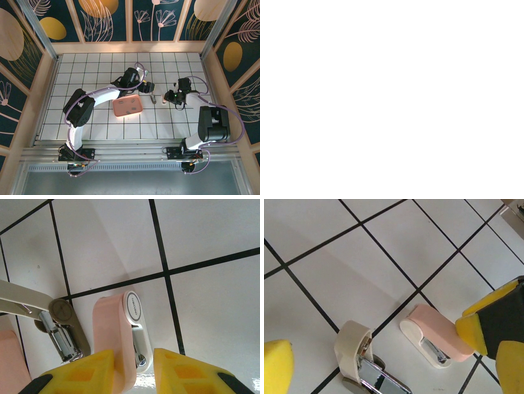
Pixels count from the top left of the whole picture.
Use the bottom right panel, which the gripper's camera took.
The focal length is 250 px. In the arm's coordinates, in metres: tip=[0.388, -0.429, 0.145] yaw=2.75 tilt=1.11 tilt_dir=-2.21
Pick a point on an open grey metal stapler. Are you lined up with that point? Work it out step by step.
Open grey metal stapler: pixel (377, 382)
Where the gripper would land, going straight down: (316, 390)
Offset right in the image: about 0.042 m
Offset up in the image: about 0.006 m
Image right, in the arm's axes = (cos(yaw), sin(yaw)) = (cos(2.75), sin(2.75)) = (-0.924, 0.382)
Image up, in the arm's axes = (-sin(yaw), cos(yaw)) = (-0.382, -0.924)
Move = offset right * image right + offset up * image up = 0.042 * (-0.924, 0.382) + 0.006 * (-0.382, -0.924) = (-0.041, 0.011) m
Target = tip + move = (0.388, -0.429) + (-0.041, 0.011) = (0.347, -0.418) m
Length of the move = sqrt((-0.041)^2 + 0.011^2) = 0.042 m
Lined up (within 0.02 m)? 0.042 >= 0.02, so no
